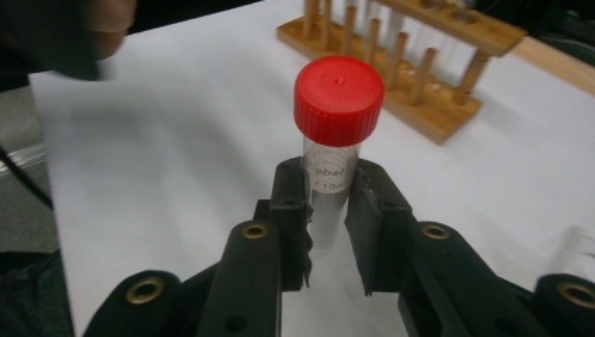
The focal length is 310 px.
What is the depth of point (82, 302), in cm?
19.5
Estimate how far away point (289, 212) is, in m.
0.07
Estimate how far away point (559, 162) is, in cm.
26.8
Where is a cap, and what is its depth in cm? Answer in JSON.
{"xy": [340, 87], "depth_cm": 6.1}
